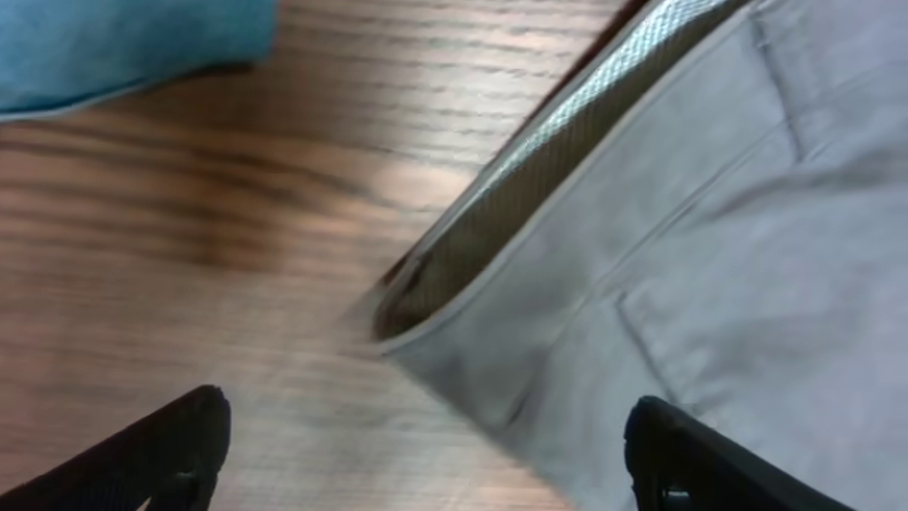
tool tip to the denim at [69, 39] (centimeters) = 10.1
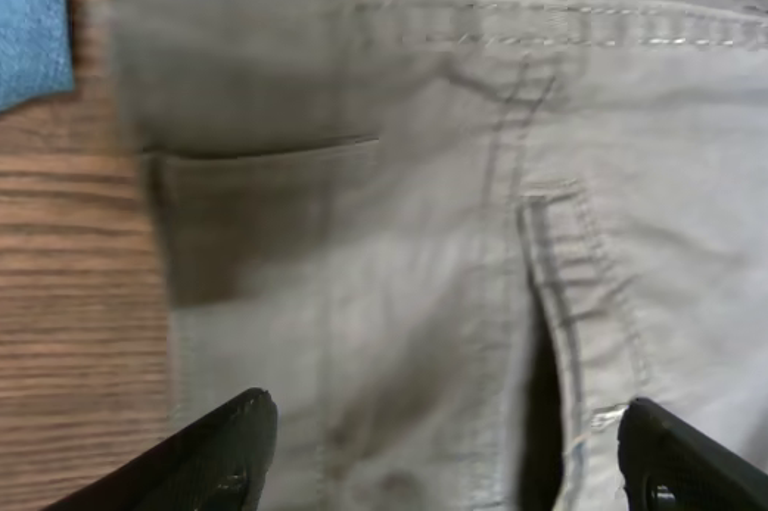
tool tip to the denim at [25, 62] (centimeters) = 13.2
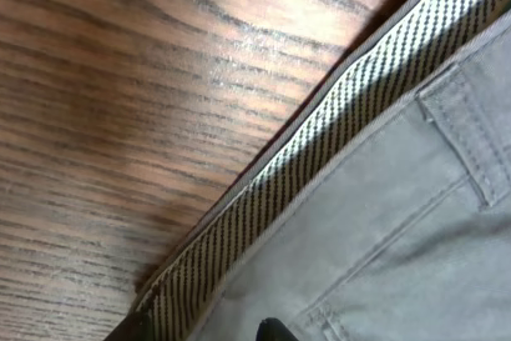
tool tip to the grey shorts at [423, 265] (centimeters) = 7.4
